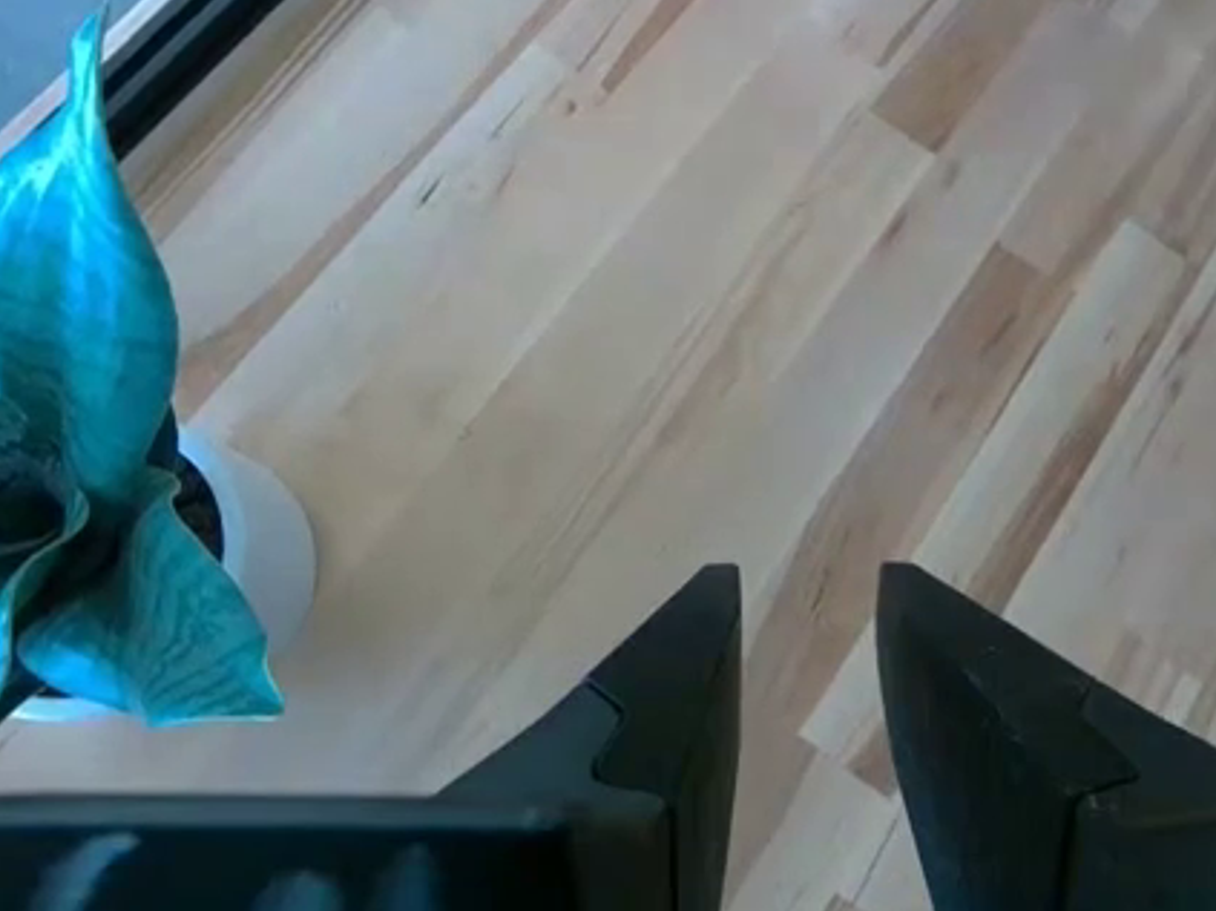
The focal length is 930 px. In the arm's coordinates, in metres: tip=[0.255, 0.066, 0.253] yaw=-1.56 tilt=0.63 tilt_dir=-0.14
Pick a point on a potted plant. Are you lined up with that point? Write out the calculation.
Potted plant: at (38, 469)
Where the gripper would land, going straight down: (688, 676)
Error right in the picture: about -0.160 m
Error up in the picture: about 0.041 m
Picture right, in the arm's axes = (cos(yaw), sin(yaw)) = (cos(-1.56), sin(-1.56)) = (0.011, -1.000)
Picture up, in the arm's axes = (-sin(yaw), cos(yaw)) = (1.000, 0.011)
Move = error right * picture right + error up * picture up = -0.160 * (0.011, -1.000) + 0.041 * (1.000, 0.011) = (0.039, 0.160) m
Target = tip + move = (0.255, 0.066) + (0.039, 0.160) = (0.294, 0.226) m
Distance to move = sqrt(0.039^2 + 0.160^2) = 0.165 m
Lined up (within 0.02 m)? 0.165 >= 0.02, so no
